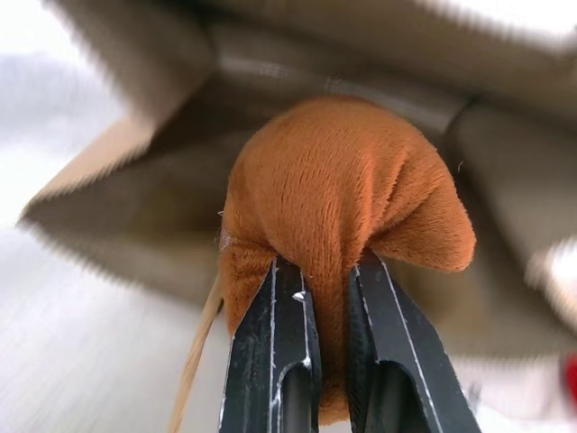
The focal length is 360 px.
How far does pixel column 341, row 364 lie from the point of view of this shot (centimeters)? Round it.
The camera is 7 cm from pixel column 341, row 364.
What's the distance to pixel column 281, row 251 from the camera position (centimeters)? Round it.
The camera is 8 cm from pixel column 281, row 251.
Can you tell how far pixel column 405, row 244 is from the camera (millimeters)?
The depth is 89 mm.
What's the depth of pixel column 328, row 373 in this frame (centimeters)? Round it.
Approximately 7 cm.
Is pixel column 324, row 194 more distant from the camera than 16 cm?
No
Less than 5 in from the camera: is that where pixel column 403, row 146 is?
Yes
